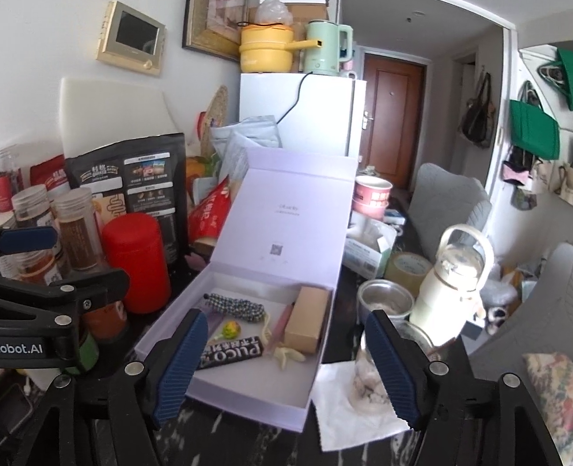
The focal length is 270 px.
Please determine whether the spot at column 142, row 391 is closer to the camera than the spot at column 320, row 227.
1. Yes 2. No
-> 1. Yes
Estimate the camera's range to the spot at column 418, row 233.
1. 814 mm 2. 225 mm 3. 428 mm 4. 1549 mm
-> 1. 814 mm
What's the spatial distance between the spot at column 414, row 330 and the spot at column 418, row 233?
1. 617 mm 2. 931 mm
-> 1. 617 mm
